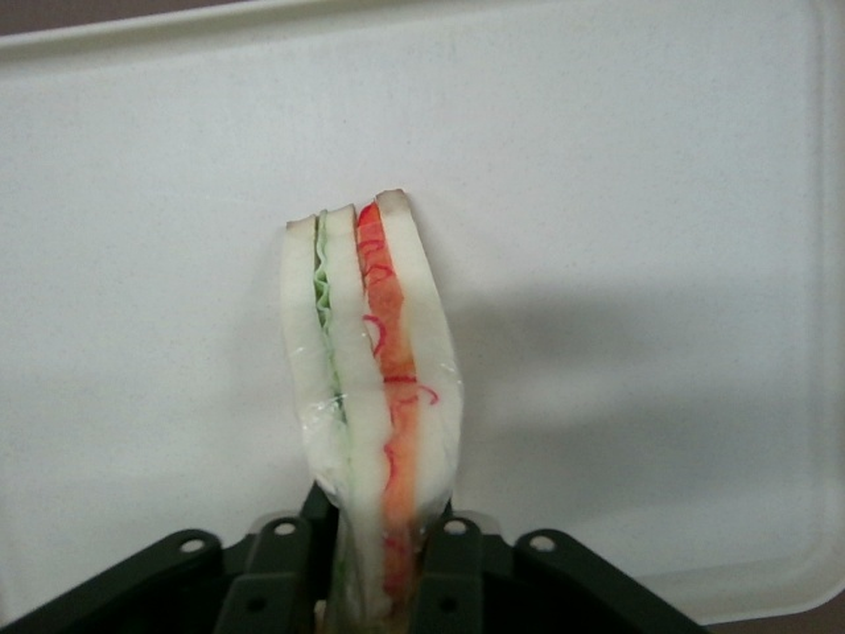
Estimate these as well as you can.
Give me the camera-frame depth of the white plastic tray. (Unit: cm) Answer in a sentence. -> The white plastic tray has a depth from the camera of 20.0 centimetres.
